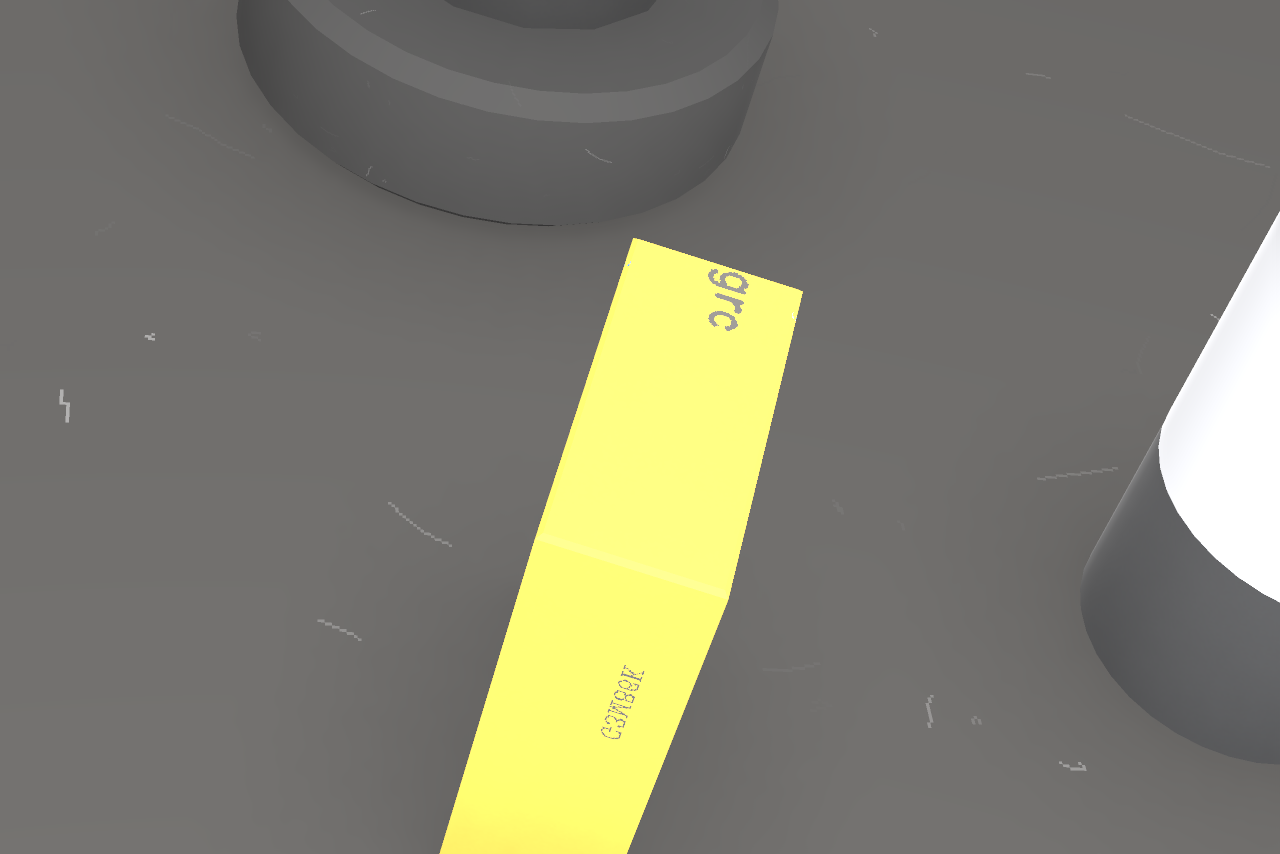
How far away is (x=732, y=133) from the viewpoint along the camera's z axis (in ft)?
1.697

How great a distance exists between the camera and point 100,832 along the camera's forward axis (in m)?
0.382

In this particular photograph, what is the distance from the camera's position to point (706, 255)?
0.507 meters

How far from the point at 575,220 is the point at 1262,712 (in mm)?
165

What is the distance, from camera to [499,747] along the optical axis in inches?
14.32

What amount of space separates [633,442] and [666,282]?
0.113ft

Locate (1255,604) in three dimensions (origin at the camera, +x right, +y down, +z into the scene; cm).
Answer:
(10.5, 3.0, 42.1)

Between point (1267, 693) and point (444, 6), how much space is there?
0.668ft

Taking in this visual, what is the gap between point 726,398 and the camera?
14.06 inches

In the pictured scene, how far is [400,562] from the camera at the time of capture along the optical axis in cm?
43.3

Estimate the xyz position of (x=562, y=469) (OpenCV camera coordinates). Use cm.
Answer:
(-1.1, 0.6, 34.0)

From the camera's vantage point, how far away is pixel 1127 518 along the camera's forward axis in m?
0.447

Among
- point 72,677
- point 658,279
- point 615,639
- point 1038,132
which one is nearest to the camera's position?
point 615,639

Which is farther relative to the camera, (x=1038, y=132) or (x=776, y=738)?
(x=1038, y=132)

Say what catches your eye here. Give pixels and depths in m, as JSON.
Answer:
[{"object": "box", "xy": [628, 560], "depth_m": 0.332}]

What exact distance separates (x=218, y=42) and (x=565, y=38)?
8.0 cm

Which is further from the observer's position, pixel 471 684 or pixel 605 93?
pixel 605 93

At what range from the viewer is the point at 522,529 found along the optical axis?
1.459ft
